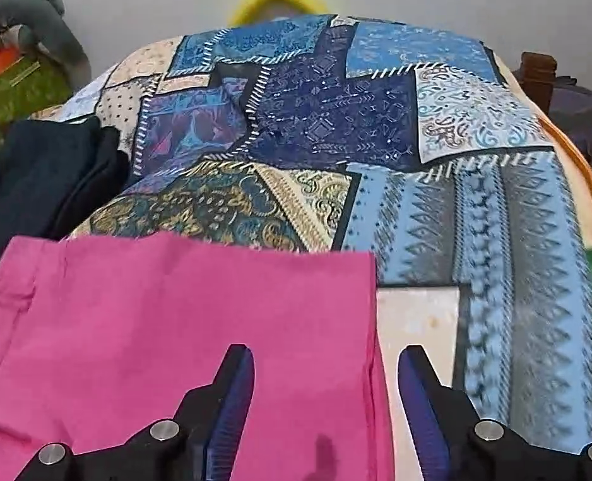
The range from the camera to pixel (566, 272) is 20.5 centimetres.
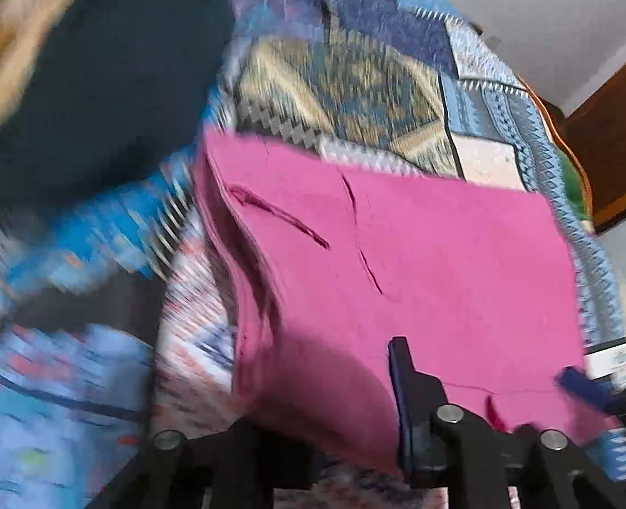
The range from the camera to pixel (464, 238) is 23.8 centimetres.
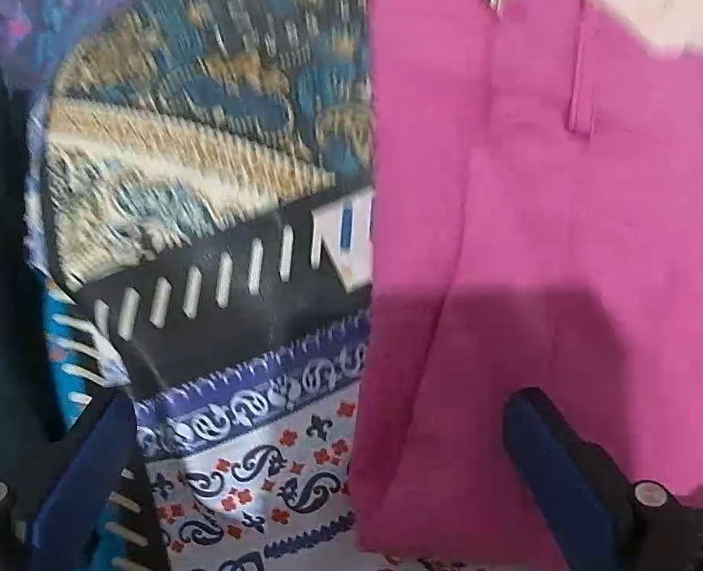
The range from the camera to pixel (205, 36) is 15.4 centimetres.
